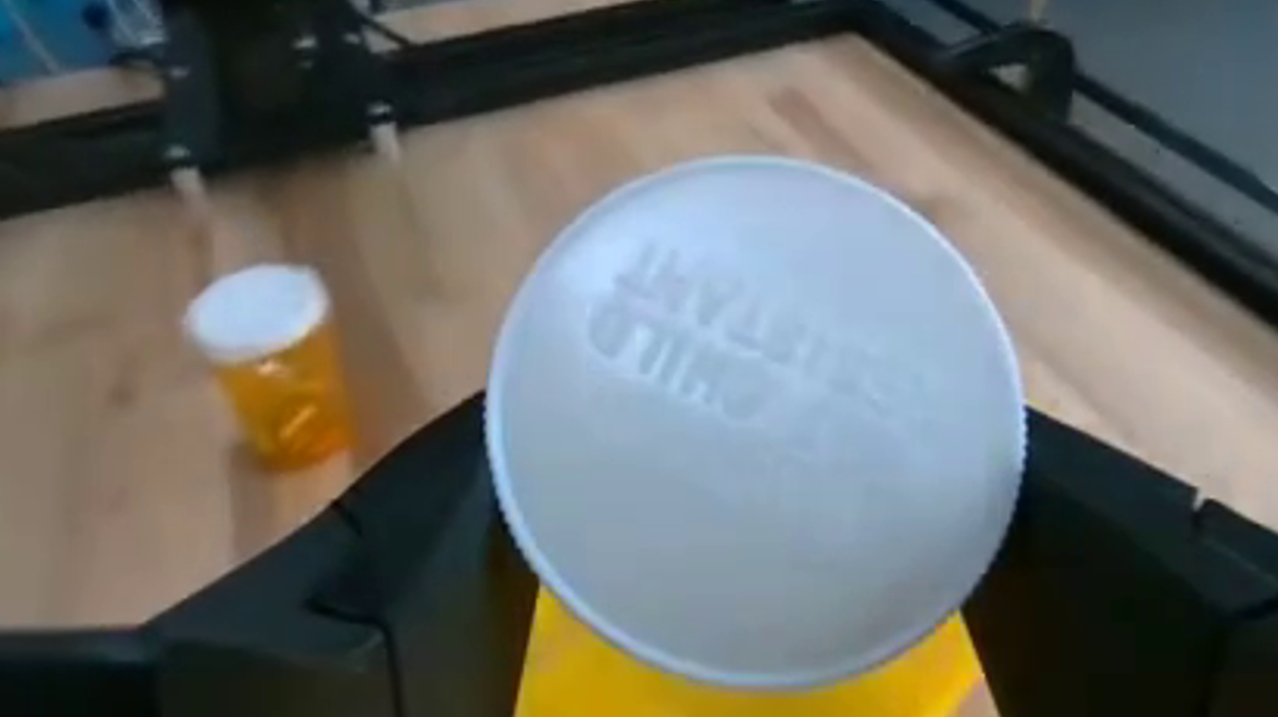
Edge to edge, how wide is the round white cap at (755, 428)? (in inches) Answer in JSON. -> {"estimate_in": 1.7}
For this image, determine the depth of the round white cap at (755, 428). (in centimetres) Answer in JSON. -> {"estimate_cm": 7.7}
